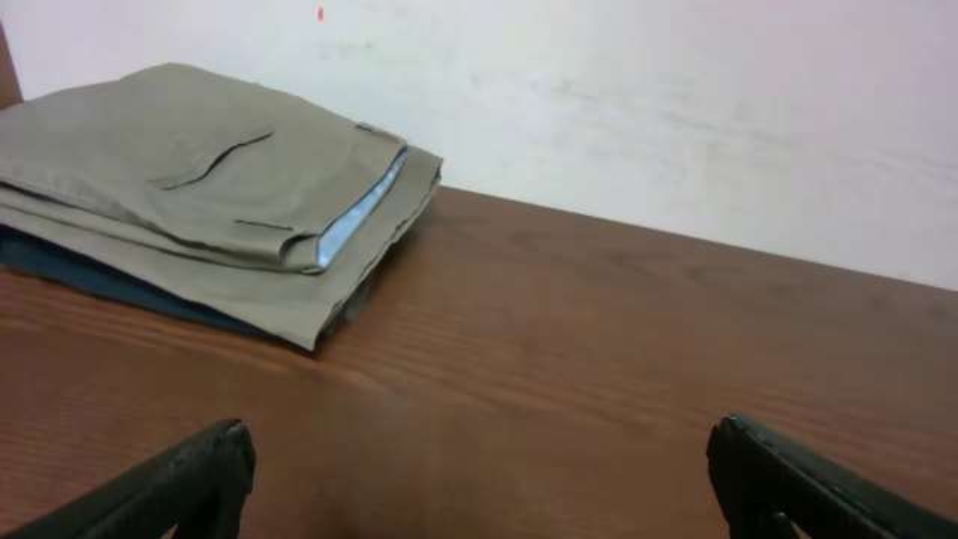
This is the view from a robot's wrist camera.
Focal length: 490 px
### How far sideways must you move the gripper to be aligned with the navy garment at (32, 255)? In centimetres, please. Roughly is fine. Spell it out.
thirty centimetres to the left

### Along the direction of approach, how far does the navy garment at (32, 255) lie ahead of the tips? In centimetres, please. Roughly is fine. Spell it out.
twenty-two centimetres

